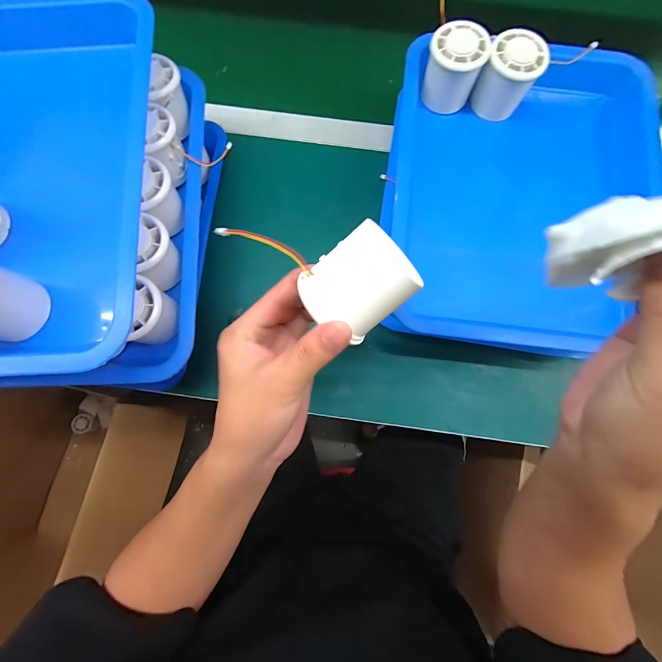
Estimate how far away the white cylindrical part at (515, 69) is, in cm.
33.6
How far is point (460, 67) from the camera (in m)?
0.309
